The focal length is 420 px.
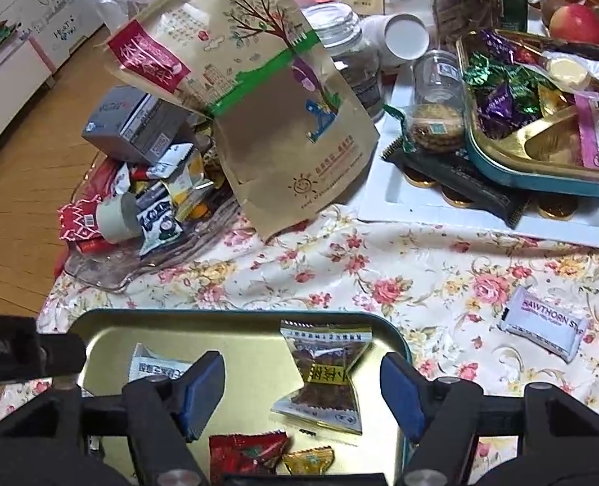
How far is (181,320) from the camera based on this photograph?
0.336 meters

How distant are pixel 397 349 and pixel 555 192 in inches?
7.51

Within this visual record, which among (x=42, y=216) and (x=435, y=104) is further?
(x=42, y=216)

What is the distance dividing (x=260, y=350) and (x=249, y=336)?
0.016 m

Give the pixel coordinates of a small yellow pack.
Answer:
[309, 460]

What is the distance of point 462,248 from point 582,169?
0.117 m

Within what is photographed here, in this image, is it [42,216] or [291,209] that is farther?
[42,216]

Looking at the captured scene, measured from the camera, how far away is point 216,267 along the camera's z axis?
0.342 meters

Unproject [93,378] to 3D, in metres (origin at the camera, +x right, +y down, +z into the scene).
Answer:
(-0.190, 0.124, 0.340)

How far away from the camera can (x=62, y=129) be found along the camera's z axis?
137.2cm

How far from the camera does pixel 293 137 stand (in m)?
0.337

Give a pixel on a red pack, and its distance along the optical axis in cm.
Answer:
(244, 452), 25.2 cm

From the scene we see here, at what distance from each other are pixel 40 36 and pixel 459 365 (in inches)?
91.89

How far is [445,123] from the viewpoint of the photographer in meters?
0.334

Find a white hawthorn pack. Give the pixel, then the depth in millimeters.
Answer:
[543,322], 253 millimeters

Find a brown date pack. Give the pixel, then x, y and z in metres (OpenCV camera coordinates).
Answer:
(323,373), at (0.015, 0.083, 0.258)

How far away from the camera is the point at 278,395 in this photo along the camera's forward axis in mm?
291

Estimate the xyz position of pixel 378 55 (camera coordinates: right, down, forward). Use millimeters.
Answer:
(79, -190, 391)

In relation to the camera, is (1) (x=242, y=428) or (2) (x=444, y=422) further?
(1) (x=242, y=428)

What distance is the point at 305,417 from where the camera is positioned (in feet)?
0.850

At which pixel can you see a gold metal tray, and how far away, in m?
[115, 322], 0.359 m

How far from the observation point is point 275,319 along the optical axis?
307 millimetres
